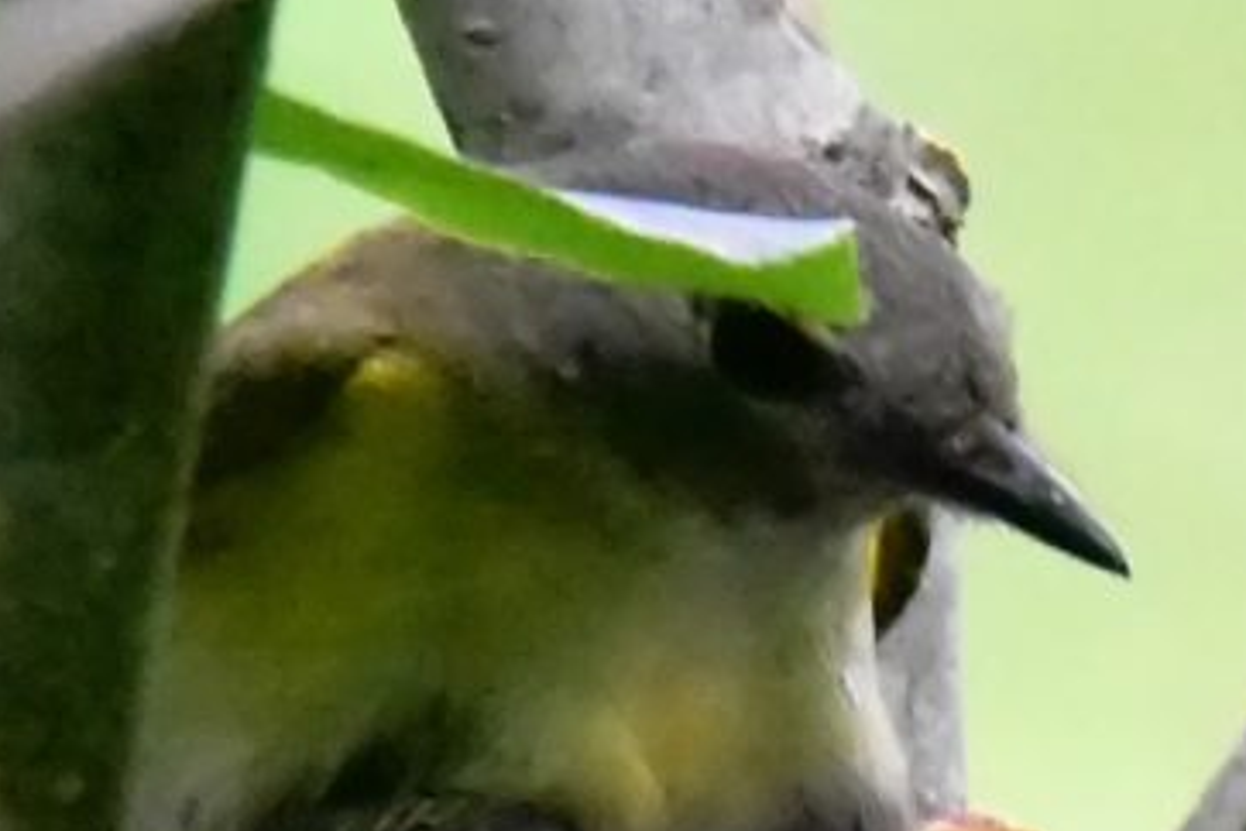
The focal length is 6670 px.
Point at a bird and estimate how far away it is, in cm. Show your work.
Pixel: (571, 571)
Edge pixels: (135, 746), (1014, 400)
Apparent size = √((1014 - 135)² + (746 - 400)²) = 945 px
True size ≈ 5.8 cm
Depth = focal length · true size / apparent size = 6670 · 5.8 / 945 = 40.9 cm
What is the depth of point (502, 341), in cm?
41.5
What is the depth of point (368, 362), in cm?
40.7
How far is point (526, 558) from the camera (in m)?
0.410
